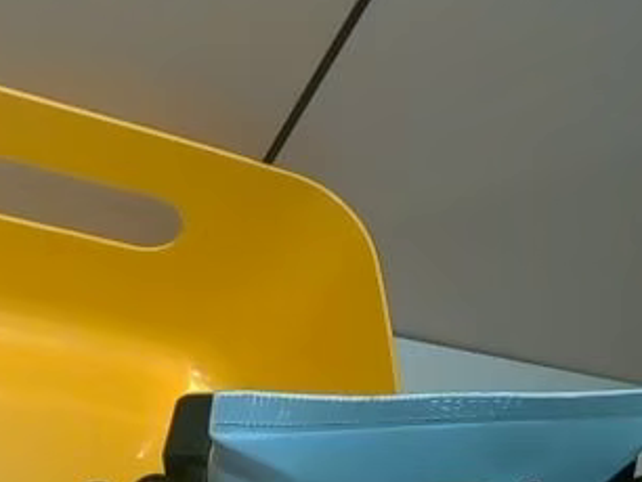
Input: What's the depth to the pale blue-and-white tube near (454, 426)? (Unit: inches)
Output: 4.9 in.
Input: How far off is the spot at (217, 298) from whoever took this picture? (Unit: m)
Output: 0.343 m.
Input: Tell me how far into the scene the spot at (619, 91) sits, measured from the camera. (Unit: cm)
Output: 30.9 cm.
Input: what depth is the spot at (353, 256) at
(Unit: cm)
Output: 30.2 cm.
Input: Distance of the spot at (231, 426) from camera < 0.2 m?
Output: Yes.
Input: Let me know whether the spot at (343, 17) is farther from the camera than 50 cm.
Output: No.
